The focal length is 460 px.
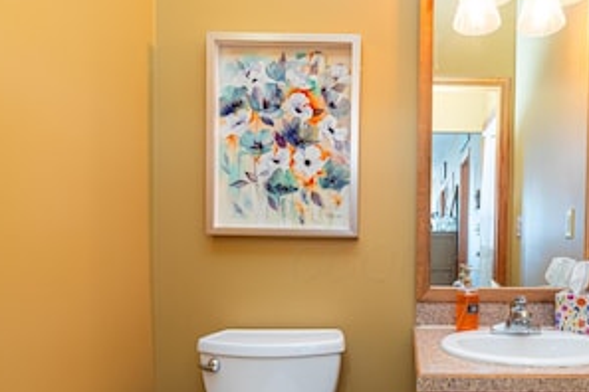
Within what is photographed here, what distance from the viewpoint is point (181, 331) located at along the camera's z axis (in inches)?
66.0

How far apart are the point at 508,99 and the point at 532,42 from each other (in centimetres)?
20

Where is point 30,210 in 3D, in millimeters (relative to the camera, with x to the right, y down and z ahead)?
(-566, 54, 1260)

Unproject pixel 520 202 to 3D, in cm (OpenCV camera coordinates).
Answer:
(76, 2, 140)

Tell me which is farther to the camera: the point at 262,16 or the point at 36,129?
the point at 262,16

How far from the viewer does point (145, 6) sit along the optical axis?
1.76 meters

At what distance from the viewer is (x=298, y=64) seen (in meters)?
1.65

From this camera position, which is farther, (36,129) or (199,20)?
(199,20)

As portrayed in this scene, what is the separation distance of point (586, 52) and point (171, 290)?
1.61m

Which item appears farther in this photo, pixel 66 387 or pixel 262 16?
pixel 262 16

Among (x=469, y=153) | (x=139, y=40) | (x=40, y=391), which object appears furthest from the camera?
(x=139, y=40)

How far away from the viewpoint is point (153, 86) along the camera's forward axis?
1777 millimetres

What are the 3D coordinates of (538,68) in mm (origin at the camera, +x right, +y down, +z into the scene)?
(813, -425, 1422)

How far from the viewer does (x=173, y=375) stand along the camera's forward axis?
167 centimetres

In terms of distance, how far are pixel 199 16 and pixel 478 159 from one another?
1.05 meters

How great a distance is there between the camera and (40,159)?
1307 millimetres

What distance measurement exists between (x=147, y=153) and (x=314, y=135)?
1.82 feet

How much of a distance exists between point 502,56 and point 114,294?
4.67 ft

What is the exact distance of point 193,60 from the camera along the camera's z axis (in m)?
1.76

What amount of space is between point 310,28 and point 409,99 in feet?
1.33

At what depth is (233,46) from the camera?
1713 mm

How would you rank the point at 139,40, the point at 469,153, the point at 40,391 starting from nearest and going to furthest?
the point at 40,391 < the point at 469,153 < the point at 139,40

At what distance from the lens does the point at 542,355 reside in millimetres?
1144
